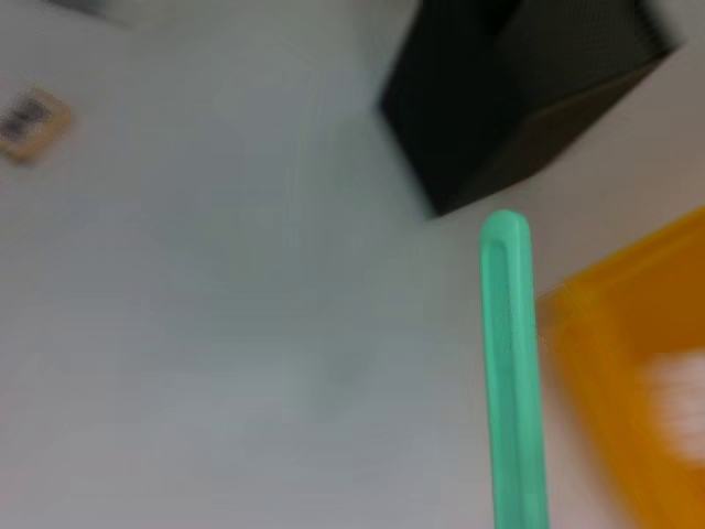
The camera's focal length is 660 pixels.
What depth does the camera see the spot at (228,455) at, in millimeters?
I'd estimate 294 mm.
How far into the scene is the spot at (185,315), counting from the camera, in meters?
Roughly 0.306 m from the viewpoint.
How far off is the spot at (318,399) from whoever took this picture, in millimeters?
308 mm.
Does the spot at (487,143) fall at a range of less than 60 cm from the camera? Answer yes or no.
Yes.
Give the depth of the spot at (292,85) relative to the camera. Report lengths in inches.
Maybe 13.7 in.
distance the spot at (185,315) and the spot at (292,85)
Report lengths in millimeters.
My estimate is 131 mm.
